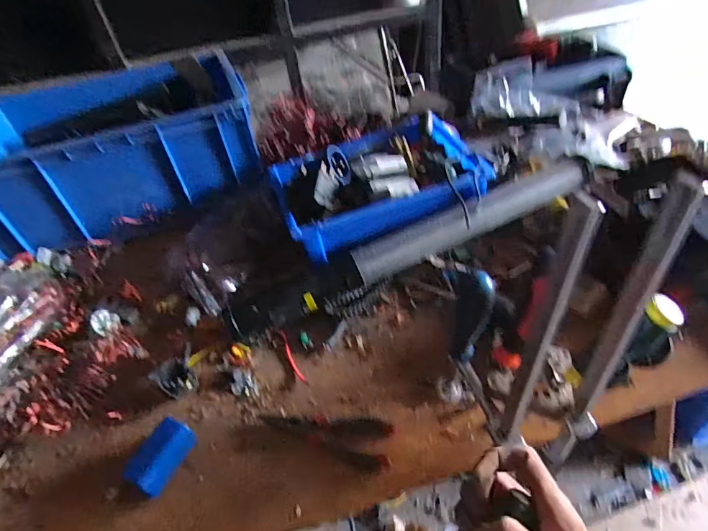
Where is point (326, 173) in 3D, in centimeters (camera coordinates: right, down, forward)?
(-4.0, -13.5, 61.9)

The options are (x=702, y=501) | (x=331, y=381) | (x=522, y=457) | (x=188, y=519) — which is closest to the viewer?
(x=522, y=457)

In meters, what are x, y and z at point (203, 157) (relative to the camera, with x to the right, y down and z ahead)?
(-0.257, -0.185, 0.727)

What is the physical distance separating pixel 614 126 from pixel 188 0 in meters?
0.89

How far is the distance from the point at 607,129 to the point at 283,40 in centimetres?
71.6

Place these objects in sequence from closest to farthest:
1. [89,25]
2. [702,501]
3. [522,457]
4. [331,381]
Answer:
[522,457]
[331,381]
[89,25]
[702,501]

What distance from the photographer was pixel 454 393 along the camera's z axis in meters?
0.48

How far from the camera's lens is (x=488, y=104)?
2.700ft

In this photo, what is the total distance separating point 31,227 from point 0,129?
29.1 cm

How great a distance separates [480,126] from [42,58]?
968mm

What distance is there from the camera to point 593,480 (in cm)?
106.7

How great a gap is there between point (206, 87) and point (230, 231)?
38.7 centimetres

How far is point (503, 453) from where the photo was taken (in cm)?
31.3

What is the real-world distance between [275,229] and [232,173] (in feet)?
0.56

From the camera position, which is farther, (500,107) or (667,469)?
(667,469)

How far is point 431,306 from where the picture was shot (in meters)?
0.57

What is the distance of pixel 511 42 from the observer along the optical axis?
36.25 inches

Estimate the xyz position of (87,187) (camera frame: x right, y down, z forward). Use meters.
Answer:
(-0.432, -0.126, 0.689)

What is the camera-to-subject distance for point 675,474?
105.7cm

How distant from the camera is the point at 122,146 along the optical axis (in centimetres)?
67.7

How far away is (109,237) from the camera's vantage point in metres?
0.74

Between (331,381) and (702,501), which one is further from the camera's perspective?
(702,501)
